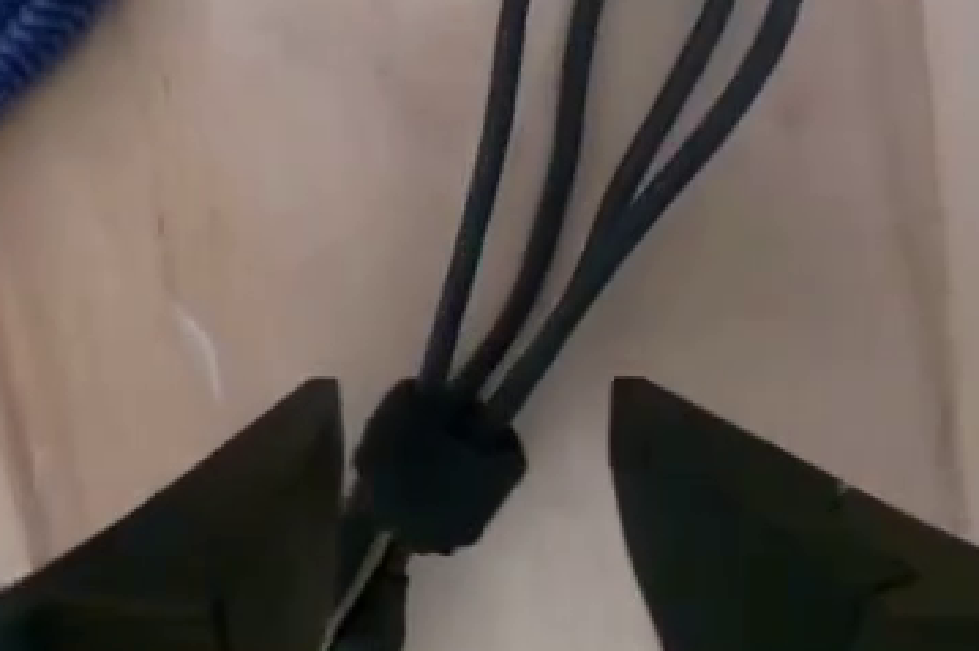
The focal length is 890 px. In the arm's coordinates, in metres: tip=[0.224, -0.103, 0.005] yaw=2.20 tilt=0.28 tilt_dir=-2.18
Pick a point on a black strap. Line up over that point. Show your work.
Black strap: at (440, 450)
Going straight down, the gripper lands at: (485, 401)
Offset right in the picture ≈ -0.006 m
Offset up in the picture ≈ -0.005 m
Picture right, in the arm's axes = (cos(yaw), sin(yaw)) = (cos(2.20), sin(2.20)) = (-0.589, 0.808)
Picture up, in the arm's axes = (-sin(yaw), cos(yaw)) = (-0.808, -0.589)
Move = offset right × picture right + offset up × picture up = -0.006 × (-0.589, 0.808) + (-0.005) × (-0.808, -0.589) = (0.008, -0.002) m
New position = tip + move = (0.224, -0.103) + (0.008, -0.002) = (0.232, -0.105) m
Length of the move = √(0.008² + (-0.002)²) = 0.008 m
Lined up before the move (within 0.02 m)? 0.008 < 0.02, so yes
